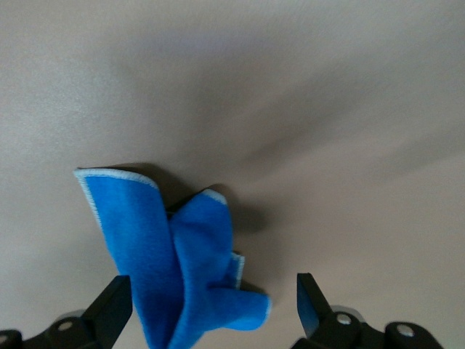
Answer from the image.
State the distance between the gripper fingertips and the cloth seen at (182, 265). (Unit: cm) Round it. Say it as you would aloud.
five centimetres
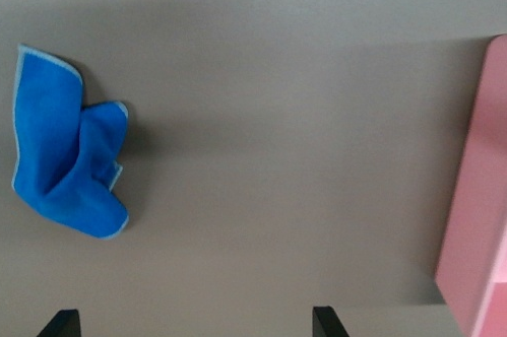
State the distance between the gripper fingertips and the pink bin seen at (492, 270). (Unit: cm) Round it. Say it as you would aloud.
thirty-three centimetres
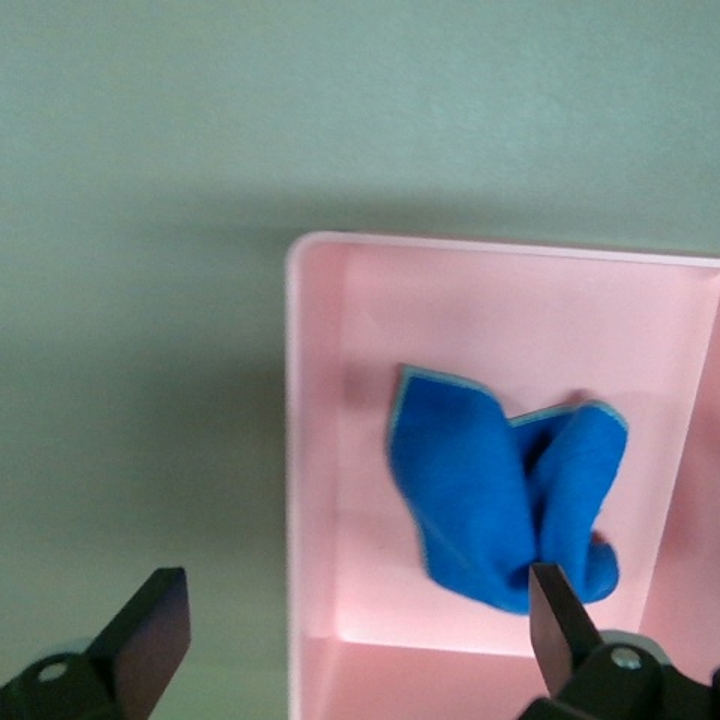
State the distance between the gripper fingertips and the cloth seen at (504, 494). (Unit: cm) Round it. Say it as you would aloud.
eighteen centimetres
